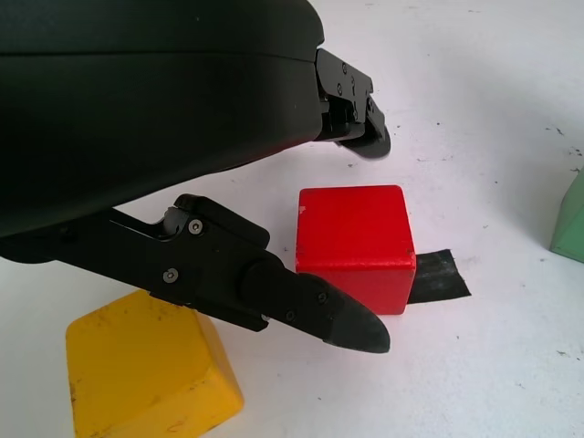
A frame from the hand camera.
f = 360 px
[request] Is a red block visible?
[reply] Yes.
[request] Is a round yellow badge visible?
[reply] No.
